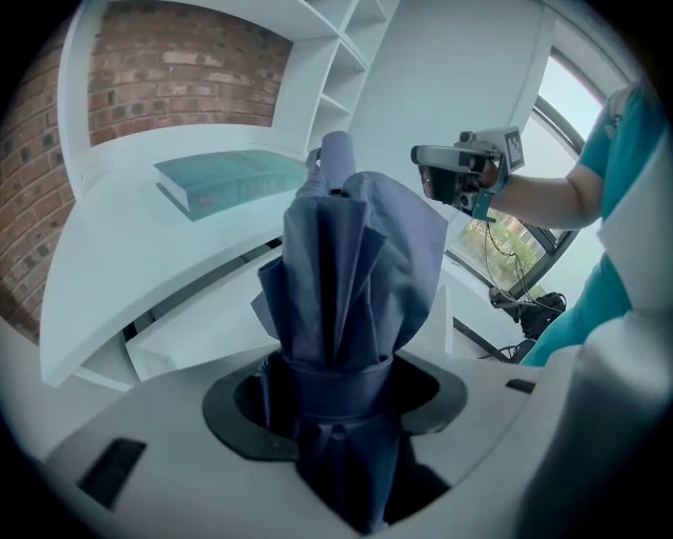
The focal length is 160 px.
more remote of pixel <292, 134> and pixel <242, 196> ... pixel <292, 134>
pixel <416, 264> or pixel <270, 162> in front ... pixel <416, 264>
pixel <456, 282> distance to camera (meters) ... 1.09
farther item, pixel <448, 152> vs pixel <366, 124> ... pixel <366, 124>
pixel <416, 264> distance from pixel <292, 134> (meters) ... 0.72
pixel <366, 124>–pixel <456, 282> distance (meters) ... 1.33
